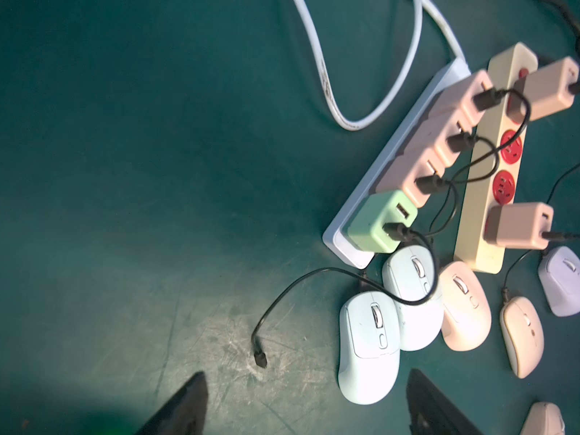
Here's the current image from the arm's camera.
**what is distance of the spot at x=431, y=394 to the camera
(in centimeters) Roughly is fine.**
7 cm

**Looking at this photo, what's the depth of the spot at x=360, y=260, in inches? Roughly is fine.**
8 in

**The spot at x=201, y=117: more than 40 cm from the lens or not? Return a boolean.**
false

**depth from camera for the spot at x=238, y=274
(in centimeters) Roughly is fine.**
21 cm

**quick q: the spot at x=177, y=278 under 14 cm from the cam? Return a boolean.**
false

